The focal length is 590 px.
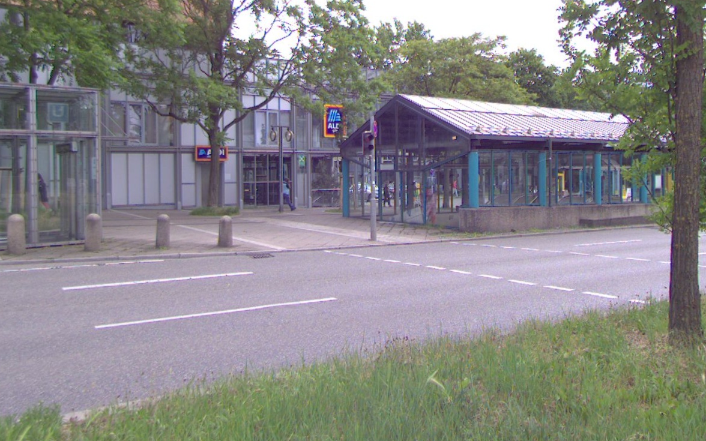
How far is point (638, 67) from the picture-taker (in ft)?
16.4

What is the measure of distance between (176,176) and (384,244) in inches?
701

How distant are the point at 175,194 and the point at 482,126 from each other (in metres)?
16.8

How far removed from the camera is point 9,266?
1106cm

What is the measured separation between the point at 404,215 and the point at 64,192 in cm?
1169

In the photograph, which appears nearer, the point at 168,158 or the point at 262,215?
the point at 262,215

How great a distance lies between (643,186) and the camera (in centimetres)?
465

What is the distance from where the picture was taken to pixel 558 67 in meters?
4.59

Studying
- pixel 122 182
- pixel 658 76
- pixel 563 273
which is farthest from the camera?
pixel 122 182

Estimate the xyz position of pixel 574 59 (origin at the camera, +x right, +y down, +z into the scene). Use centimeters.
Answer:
(177, -124, 464)

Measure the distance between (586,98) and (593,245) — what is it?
32.1 feet

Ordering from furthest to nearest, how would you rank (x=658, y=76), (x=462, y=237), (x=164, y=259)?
(x=462, y=237)
(x=164, y=259)
(x=658, y=76)

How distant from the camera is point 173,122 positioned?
29.2 meters

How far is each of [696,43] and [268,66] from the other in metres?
25.4

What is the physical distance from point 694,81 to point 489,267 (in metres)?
6.26

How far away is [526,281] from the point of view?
882cm

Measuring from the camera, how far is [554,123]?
2282 centimetres

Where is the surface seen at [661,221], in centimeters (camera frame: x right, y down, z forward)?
(236, 0, 450)

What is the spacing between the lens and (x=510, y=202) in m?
19.6

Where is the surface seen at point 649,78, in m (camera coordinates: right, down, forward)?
(2.19, -1.01, 4.28)

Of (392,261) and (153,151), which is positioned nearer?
(392,261)

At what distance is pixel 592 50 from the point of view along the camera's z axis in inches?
209

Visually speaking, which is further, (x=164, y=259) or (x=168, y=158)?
(x=168, y=158)
